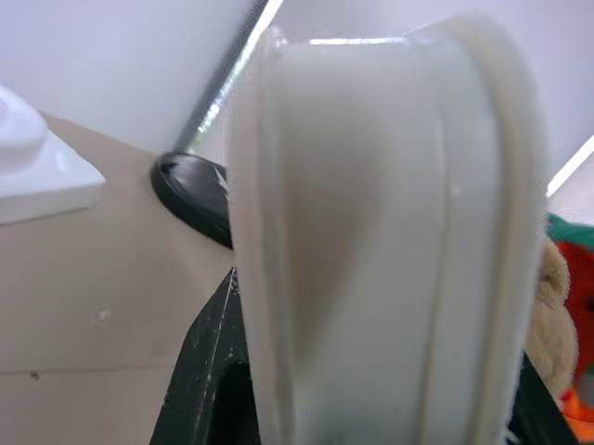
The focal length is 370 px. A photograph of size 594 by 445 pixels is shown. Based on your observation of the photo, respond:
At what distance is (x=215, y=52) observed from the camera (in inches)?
30.43

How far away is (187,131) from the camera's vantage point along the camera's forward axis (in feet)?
2.646

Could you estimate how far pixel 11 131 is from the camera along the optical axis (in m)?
0.314

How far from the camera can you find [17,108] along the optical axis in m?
0.338

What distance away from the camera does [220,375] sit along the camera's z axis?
0.061 m

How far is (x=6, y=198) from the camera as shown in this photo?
27.0cm

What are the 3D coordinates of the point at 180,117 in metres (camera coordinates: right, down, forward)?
(-0.251, -0.230, 0.786)

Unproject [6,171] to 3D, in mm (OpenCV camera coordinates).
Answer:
(-223, -41, 277)

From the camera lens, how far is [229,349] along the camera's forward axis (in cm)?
6.2

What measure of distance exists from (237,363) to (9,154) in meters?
0.326

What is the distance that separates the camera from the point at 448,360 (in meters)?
0.061

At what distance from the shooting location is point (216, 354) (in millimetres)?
62

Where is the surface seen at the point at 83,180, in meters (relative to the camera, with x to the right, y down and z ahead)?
(-0.210, -0.043, 0.355)

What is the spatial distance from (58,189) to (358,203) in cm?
34.3
